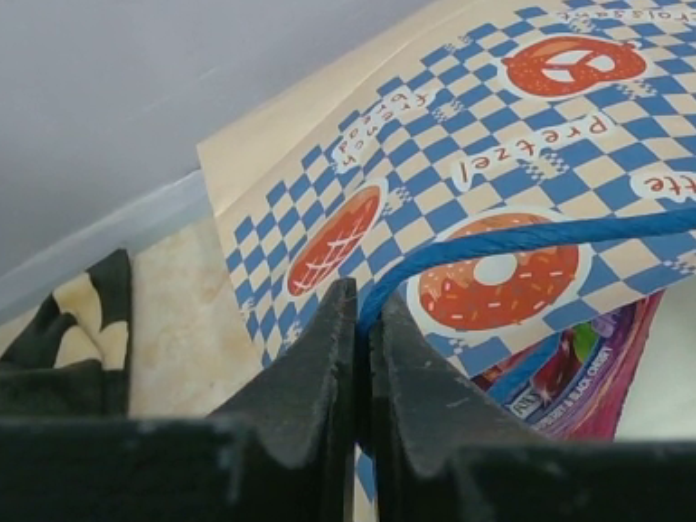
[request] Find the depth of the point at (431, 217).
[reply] Roughly 240 mm from the viewpoint.
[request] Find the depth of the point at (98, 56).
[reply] Roughly 460 mm from the viewpoint.
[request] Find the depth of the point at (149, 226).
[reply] Roughly 573 mm from the viewpoint.
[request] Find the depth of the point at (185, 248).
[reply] Roughly 556 mm from the viewpoint.
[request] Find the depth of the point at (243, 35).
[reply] Roughly 482 mm from the viewpoint.
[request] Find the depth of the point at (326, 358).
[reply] Roughly 103 mm from the viewpoint.
